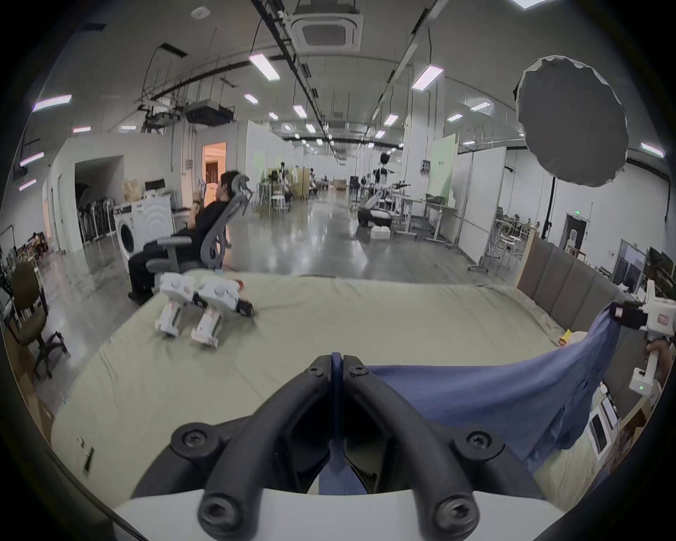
checking depth order, the spot at (179, 199) or the spot at (461, 240) nearer the camera? -> spot at (461, 240)
Camera-to-spot at (313, 350) range? [cm] A rough figure will do. Just the number. -> 54
dist the spot at (283, 376) to the spot at (399, 331)? [cm] A rough figure will do. Just the number. -> 40
23 centimeters: is the spot at (283, 376) farther than that from the camera? (yes/no) -> Yes
Tell me: the spot at (399, 331) or the spot at (319, 290), which is nearer the camera? -> spot at (399, 331)
I'd like the distance from the camera to the spot at (498, 315). [cm] A rough figure will do. Just the number. -> 71
The spot at (498, 315) from the spot at (461, 240), distance? [cm] A rough figure will do. Just the number. -> 281
